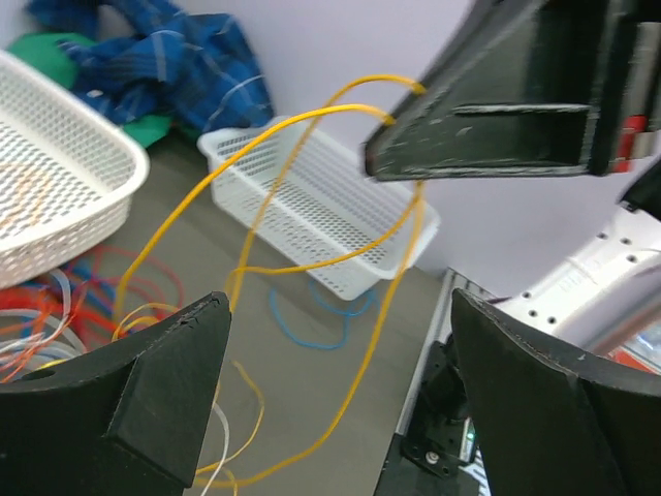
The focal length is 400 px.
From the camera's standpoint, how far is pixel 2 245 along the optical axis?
1.107 ft

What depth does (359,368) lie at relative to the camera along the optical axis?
52.2 centimetres

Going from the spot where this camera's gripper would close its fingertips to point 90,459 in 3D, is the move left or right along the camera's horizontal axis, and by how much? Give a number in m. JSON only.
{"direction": "left", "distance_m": 0.043}

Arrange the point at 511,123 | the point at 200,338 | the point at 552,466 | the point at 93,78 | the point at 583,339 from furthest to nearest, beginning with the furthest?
the point at 583,339, the point at 93,78, the point at 511,123, the point at 200,338, the point at 552,466

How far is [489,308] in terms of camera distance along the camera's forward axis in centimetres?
12.0

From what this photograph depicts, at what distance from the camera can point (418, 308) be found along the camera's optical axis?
0.66 meters

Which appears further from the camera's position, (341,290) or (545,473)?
(341,290)

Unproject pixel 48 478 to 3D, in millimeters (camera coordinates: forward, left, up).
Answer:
(62, 45, -36)

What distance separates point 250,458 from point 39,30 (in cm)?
67.9

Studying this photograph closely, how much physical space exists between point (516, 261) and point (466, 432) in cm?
34.2

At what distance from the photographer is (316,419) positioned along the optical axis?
446 mm

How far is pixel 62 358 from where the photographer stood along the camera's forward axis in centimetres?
37.7

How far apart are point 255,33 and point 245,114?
0.20 meters

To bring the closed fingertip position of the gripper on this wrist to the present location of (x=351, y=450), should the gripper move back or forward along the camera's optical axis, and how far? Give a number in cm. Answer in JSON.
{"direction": "forward", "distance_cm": 28.7}

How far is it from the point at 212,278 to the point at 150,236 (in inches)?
4.14

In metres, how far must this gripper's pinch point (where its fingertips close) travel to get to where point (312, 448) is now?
0.33

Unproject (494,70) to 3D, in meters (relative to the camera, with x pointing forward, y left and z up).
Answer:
(0.141, -0.056, 0.063)

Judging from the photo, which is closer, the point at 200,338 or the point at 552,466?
the point at 552,466

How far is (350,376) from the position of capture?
50.7 cm

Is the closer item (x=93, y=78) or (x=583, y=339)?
(x=93, y=78)

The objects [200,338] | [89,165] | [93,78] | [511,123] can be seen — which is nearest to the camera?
[200,338]

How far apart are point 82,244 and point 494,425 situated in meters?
0.45

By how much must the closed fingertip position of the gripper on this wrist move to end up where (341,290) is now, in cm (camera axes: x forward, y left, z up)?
(44.0, -0.7, -4.2)

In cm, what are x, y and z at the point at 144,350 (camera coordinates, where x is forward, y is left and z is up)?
(9.0, 4.3, -2.3)

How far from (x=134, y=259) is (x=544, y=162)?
48.3 centimetres

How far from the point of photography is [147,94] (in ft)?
1.90

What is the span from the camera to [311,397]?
1.518 feet
